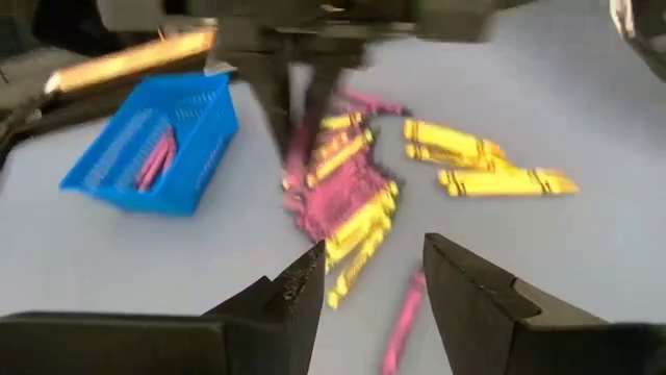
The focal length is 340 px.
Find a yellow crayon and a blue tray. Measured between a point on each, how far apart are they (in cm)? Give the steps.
Yellow crayon: pixel (361, 140), depth ≈ 31.6 cm
Blue tray: pixel (181, 102), depth ≈ 38.0 cm
Difference across the image ≈ 20.6 cm
Depth difference = 38.0 − 31.6 = 6.4 cm
Total distance = √(difference across the image² + depth difference²) = √(20.6² + 6.4²) = 21.6 cm
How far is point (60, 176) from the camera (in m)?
0.393
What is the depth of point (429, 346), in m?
0.209
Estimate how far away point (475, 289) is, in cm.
7.0
